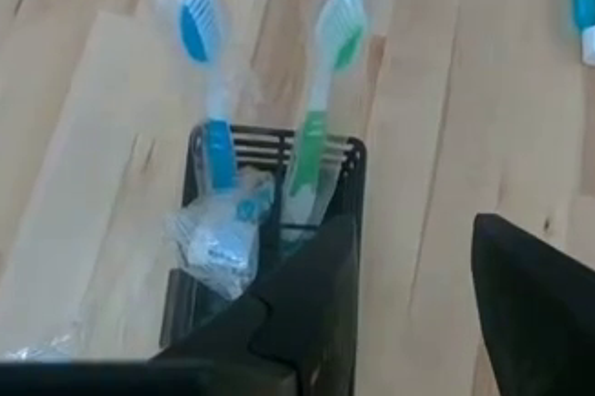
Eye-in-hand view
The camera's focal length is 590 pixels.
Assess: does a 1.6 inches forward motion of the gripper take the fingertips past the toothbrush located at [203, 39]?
No.
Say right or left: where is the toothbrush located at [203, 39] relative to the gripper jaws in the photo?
Left.
